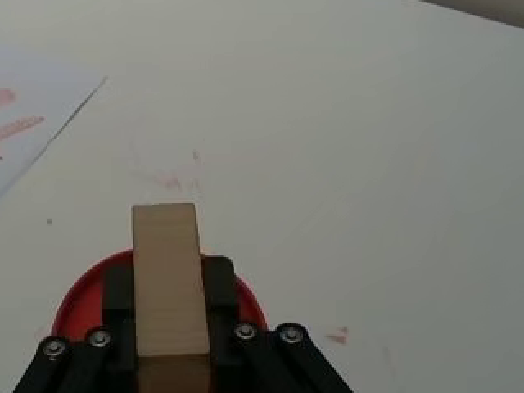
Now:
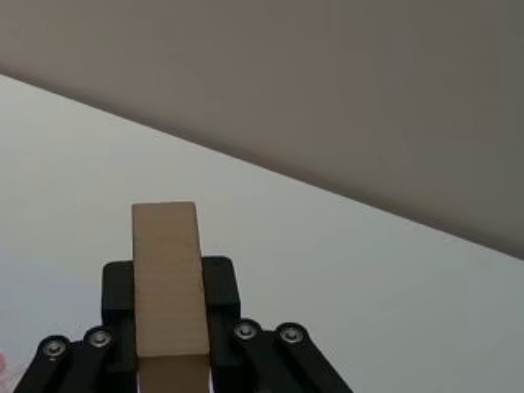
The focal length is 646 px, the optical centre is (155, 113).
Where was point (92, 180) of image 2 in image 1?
out of view
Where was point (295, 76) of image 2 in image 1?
out of view
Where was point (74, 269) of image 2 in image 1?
out of view
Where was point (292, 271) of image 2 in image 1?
[160, 5]
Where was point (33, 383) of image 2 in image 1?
on the gripper
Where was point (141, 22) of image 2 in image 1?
out of view
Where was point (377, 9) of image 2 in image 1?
out of view
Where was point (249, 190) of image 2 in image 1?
out of view
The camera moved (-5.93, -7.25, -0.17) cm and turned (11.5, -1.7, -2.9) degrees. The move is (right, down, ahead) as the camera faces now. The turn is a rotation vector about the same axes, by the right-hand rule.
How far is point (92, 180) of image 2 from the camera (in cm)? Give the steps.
Same point in image 1: out of view, so can't triangulate
Depth by eye ≈ 40.4 cm
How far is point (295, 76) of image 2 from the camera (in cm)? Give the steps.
Same point in image 1: out of view, so can't triangulate
Depth by eye ≈ 40.5 cm
